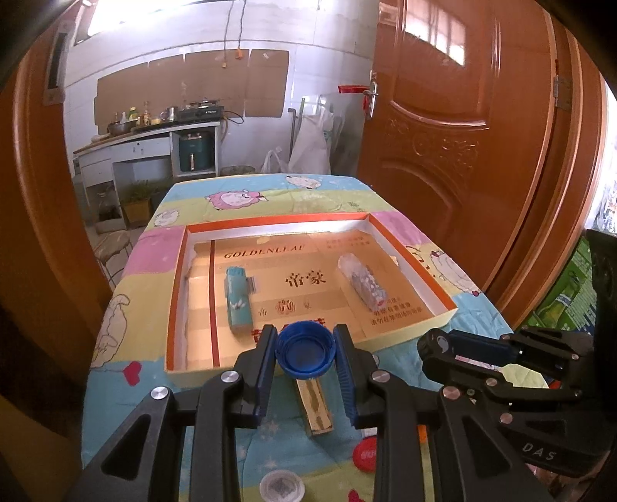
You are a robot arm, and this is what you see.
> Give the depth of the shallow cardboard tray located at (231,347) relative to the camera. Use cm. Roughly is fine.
21
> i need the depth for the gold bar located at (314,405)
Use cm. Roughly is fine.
16
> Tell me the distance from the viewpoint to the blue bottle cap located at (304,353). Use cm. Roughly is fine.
12
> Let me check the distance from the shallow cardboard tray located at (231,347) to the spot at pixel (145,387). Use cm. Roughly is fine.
9
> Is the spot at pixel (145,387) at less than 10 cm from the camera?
no
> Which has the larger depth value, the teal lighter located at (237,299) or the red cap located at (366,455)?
teal lighter
